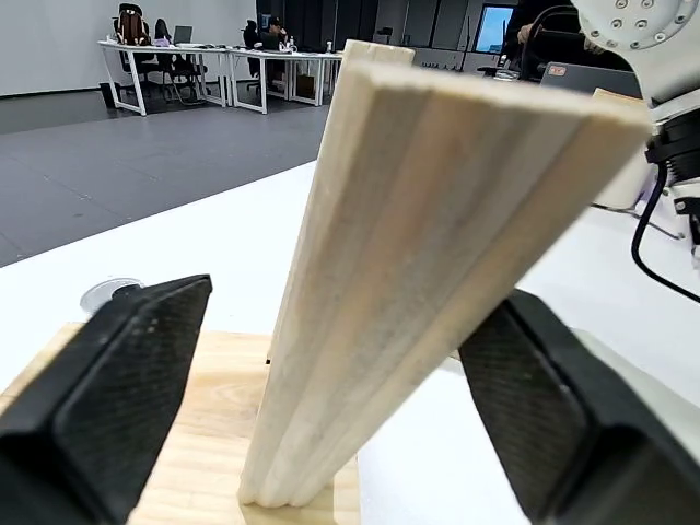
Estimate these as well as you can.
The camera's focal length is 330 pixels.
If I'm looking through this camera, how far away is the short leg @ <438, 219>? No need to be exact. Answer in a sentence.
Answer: The depth is 5cm.
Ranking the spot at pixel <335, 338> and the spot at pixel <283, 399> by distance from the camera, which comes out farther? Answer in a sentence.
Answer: I think the spot at pixel <283, 399>.
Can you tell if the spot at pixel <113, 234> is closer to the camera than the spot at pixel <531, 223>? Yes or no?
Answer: No
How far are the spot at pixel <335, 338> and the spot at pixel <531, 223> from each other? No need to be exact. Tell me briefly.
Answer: Approximately 4cm.
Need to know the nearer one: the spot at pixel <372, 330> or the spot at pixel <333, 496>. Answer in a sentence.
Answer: That would be the spot at pixel <372, 330>.
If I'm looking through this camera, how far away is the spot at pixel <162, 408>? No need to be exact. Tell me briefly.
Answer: Maybe 7cm.
